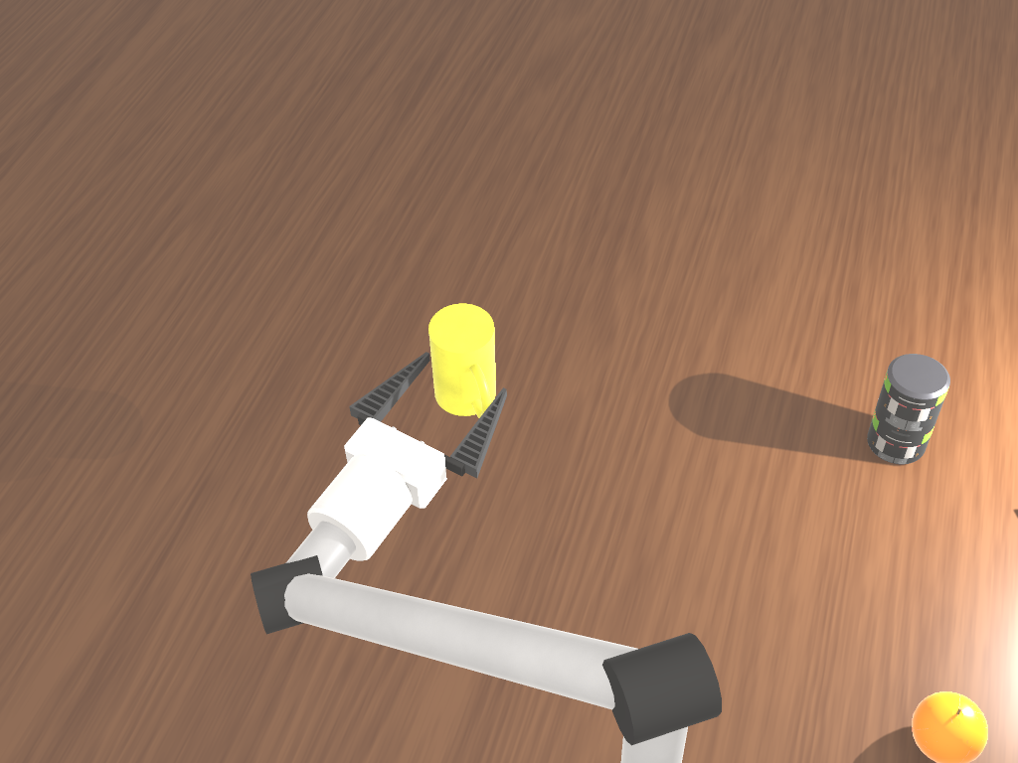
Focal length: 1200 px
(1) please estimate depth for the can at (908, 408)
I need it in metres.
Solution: approx. 1.29 meters
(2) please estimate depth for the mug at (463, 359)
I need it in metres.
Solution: approx. 1.21 meters
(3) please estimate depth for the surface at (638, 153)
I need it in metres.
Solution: approx. 1.75 meters
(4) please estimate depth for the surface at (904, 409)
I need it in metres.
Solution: approx. 1.29 meters
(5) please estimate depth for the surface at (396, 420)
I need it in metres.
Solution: approx. 1.43 meters
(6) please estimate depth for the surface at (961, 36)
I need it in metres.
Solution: approx. 1.93 meters
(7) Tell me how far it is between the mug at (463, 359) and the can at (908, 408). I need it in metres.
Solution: approx. 0.49 meters
